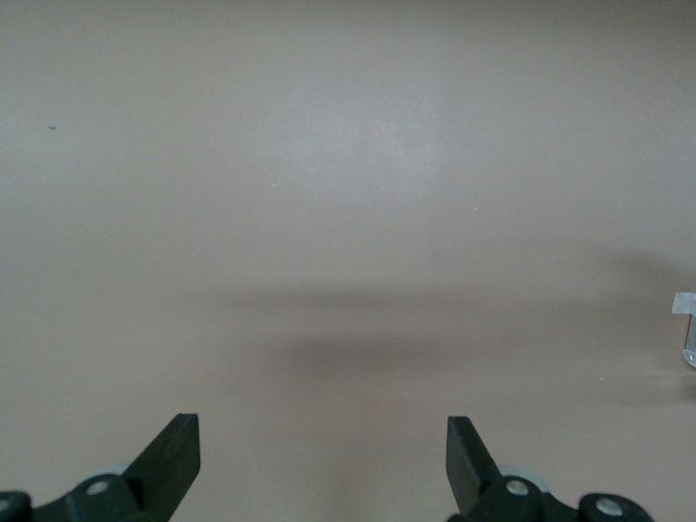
depth of the spot at (157, 265): 59.8 cm
depth of the spot at (47, 312): 61.2 cm
the spot at (629, 109) camera depth: 55.0 cm
the spot at (34, 35) depth from viewpoint: 55.5 cm
spatial distance the spot at (616, 177) to the spot at (629, 109): 8.9 cm
direct distance the spot at (34, 35)–the spot at (157, 265): 34.0 cm
